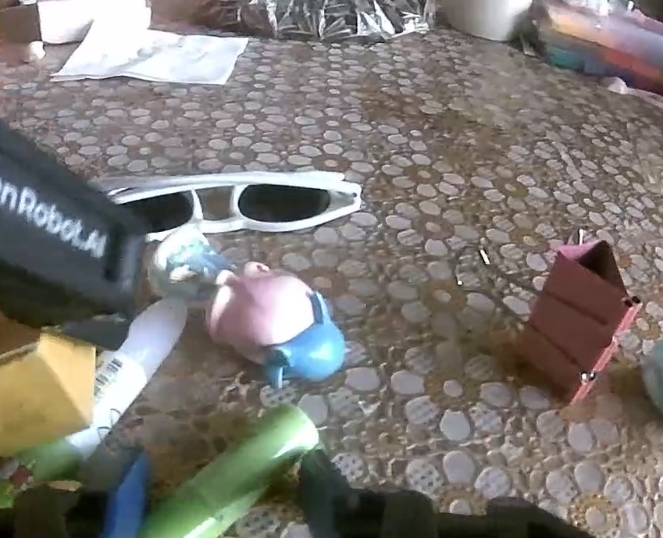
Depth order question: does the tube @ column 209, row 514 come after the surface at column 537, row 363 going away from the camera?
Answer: Nope.
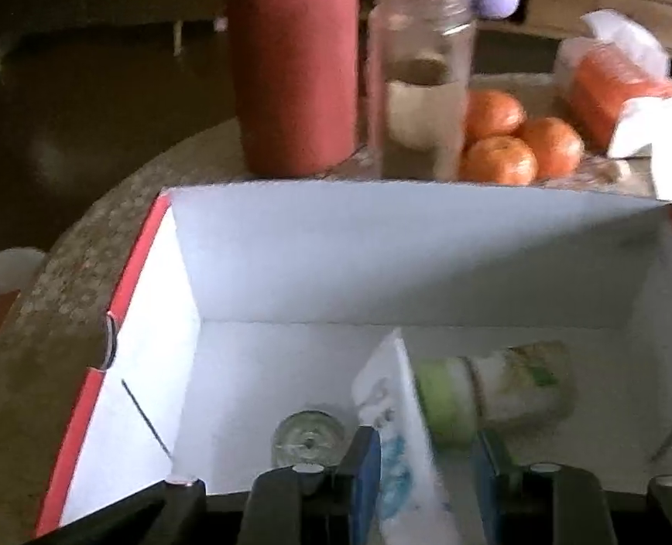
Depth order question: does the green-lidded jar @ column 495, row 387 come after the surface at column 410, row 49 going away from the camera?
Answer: Nope.
